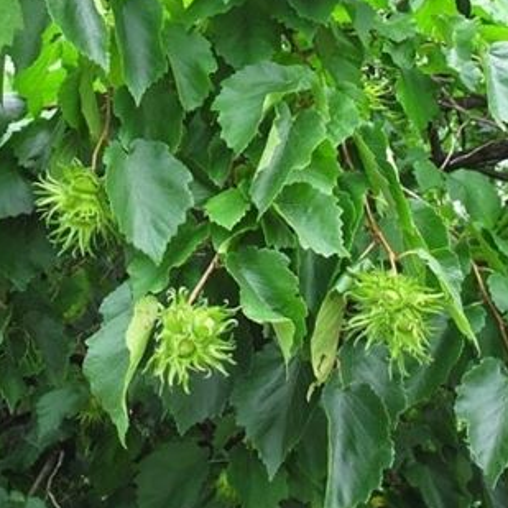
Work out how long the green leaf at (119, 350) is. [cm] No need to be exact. about 8 centimetres
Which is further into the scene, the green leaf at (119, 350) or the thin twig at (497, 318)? the thin twig
